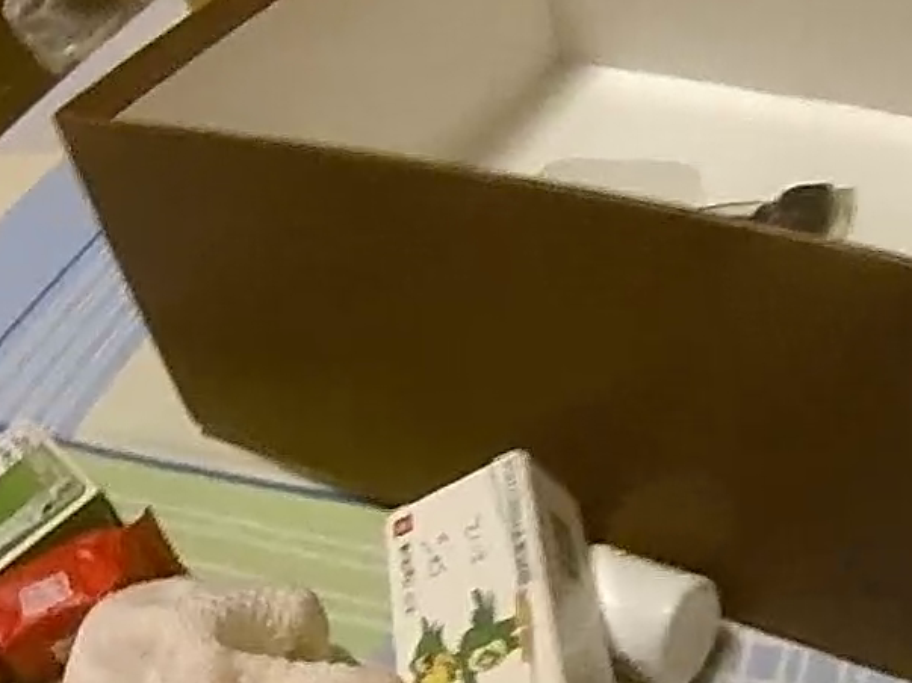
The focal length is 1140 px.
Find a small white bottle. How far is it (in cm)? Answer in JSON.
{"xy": [664, 624], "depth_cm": 24.8}
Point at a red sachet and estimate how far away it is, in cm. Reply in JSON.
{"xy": [59, 602], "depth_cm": 26.1}
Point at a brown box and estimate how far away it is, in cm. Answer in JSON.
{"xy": [899, 503], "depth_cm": 21.4}
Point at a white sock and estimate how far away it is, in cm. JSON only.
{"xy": [203, 677], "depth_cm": 21.2}
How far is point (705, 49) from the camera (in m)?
0.435
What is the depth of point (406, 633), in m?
0.240
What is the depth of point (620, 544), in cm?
27.3
